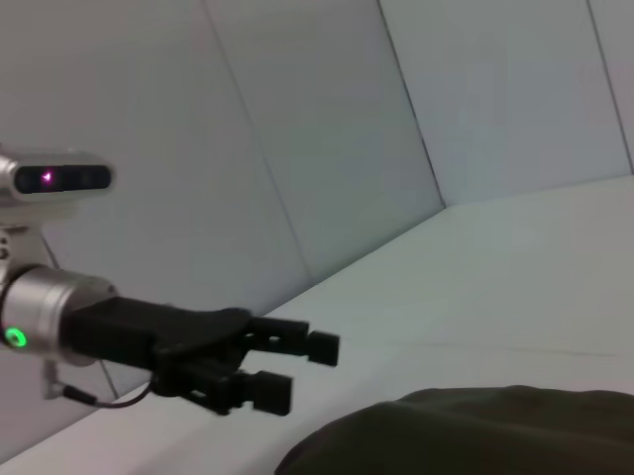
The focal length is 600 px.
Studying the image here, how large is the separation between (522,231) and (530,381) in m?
0.494

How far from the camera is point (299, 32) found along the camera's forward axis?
3.725 feet

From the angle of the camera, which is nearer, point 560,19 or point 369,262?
point 560,19

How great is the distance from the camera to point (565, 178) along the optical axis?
43.74 inches

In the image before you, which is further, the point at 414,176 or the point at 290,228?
the point at 414,176

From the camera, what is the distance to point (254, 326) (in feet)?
1.514

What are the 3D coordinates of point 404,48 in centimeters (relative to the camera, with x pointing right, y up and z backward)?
(17.0, 39.6, -124.9)

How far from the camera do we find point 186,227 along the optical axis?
965 mm

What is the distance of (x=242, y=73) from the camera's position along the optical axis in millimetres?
1052

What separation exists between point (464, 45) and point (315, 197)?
1.328 ft

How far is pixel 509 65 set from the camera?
1.096 m

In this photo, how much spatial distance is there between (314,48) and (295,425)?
79.2cm

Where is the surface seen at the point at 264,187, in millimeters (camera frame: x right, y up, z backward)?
(-102, 93, -1062)

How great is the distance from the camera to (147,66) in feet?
3.105

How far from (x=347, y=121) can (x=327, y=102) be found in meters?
0.057

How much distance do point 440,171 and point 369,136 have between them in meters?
0.195

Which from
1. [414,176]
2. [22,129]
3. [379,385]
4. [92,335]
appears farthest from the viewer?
[414,176]

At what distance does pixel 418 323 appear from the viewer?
72.7 centimetres

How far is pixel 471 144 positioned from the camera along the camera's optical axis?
4.022 feet

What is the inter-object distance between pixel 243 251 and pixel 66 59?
1.294ft

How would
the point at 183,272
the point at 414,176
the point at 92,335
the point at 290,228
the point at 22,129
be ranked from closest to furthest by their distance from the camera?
the point at 92,335 → the point at 22,129 → the point at 183,272 → the point at 290,228 → the point at 414,176

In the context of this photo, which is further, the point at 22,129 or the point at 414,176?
the point at 414,176

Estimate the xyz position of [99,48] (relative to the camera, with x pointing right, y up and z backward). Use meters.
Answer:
(-0.333, 0.286, -0.905)
